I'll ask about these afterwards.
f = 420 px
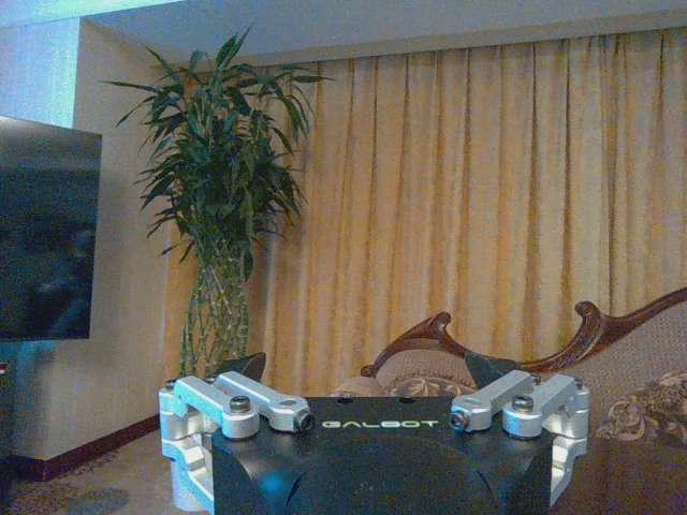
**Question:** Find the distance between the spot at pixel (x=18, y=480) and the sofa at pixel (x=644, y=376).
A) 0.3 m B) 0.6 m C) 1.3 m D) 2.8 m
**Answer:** D)

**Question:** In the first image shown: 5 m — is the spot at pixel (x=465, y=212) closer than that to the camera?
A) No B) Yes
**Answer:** B)

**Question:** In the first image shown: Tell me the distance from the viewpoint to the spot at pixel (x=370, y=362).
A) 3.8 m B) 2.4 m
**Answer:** B)

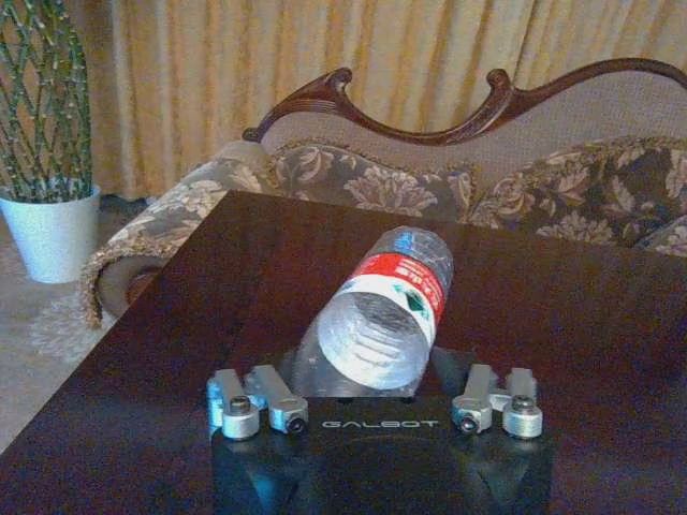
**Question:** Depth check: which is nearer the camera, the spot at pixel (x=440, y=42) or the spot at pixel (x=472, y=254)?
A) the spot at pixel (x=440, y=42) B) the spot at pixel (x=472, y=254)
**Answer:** B)

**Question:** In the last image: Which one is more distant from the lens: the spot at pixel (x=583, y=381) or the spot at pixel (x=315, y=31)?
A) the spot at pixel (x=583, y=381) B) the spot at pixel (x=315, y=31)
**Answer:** B)

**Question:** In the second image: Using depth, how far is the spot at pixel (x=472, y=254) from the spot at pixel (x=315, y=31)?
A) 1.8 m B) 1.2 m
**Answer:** A)

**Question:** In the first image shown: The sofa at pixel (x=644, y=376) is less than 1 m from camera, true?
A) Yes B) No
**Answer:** B)

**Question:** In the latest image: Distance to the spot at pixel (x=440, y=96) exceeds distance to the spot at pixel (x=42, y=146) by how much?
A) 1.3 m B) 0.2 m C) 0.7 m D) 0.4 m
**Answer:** D)

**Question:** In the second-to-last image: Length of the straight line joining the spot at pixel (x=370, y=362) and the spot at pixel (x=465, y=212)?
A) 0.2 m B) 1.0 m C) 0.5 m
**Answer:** B)

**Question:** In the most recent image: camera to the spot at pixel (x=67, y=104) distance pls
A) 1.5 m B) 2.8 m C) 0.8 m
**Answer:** A)

